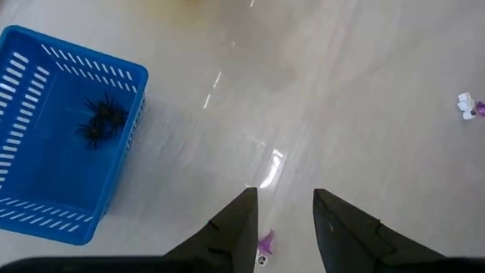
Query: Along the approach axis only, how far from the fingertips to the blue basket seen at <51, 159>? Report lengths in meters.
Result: About 0.141 m.
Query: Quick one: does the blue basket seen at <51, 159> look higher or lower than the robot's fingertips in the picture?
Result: Higher.
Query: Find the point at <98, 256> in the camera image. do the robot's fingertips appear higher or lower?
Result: Higher.
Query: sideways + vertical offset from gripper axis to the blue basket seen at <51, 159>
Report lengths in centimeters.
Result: 21.3 cm left, 3.8 cm down.
